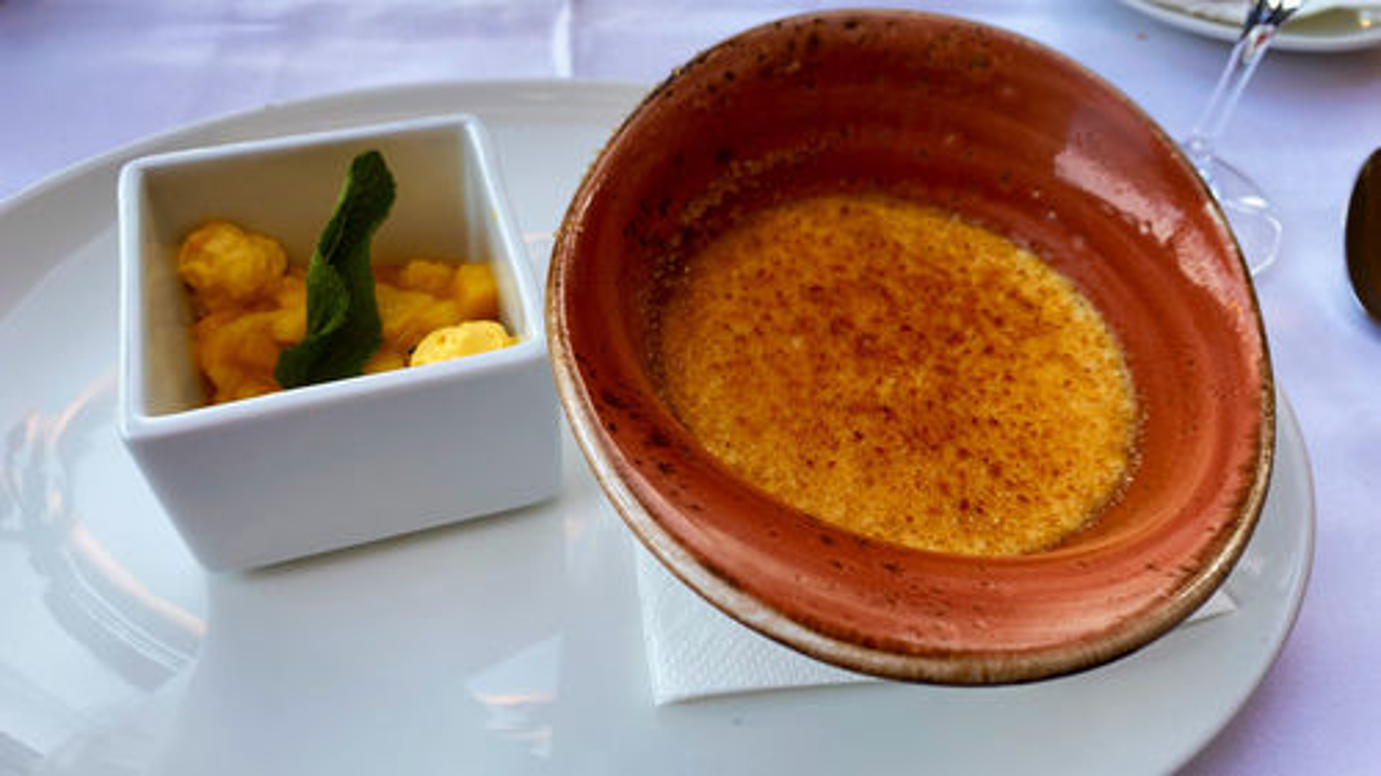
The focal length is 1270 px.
The white square ramekin is approximately 86 mm in width.
By real-world size, the winner out of the green herb garnish and the caramelized sugar crust is the caramelized sugar crust.
Of the white square ramekin and the caramelized sugar crust, the one with the larger depth is the caramelized sugar crust.
